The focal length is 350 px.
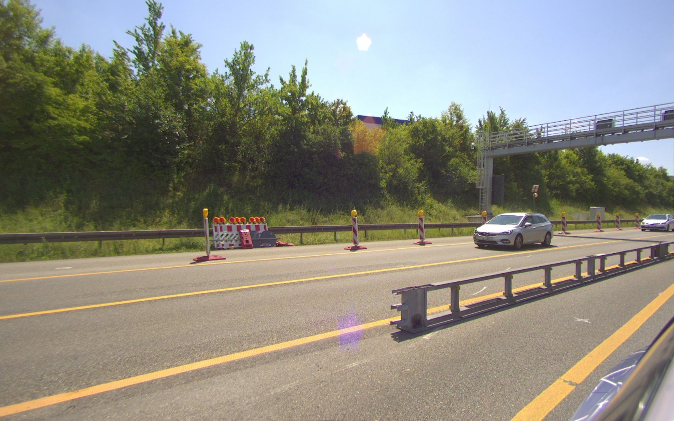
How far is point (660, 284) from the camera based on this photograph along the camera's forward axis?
719 centimetres

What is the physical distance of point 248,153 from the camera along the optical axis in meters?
22.1

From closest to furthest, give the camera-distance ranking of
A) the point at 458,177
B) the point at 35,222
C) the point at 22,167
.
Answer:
the point at 35,222, the point at 22,167, the point at 458,177

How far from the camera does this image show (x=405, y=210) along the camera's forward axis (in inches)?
1039

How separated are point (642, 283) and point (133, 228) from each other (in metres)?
16.8

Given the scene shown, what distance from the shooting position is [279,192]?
73.3ft

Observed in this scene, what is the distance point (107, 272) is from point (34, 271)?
174 centimetres

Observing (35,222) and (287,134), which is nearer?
(35,222)

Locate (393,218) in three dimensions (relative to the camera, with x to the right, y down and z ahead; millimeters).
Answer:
(4248, 794, 24241)

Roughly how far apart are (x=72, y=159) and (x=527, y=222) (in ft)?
69.1

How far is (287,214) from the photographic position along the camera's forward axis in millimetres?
19764

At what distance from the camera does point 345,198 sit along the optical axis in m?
24.7

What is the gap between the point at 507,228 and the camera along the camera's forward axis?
14028mm

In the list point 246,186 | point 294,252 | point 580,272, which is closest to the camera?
point 580,272

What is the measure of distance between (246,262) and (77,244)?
620 cm

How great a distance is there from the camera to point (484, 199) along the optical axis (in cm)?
2969

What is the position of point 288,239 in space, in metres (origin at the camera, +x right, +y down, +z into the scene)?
(-2.01, 1.48, 16.05)

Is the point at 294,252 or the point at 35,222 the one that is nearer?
the point at 294,252

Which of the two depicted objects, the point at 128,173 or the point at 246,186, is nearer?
the point at 128,173

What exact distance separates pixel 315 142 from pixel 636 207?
195ft

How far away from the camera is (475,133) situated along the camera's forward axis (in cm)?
3678

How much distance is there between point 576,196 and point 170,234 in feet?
173

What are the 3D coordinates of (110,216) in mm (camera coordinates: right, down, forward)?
(-9750, 432, 15331)
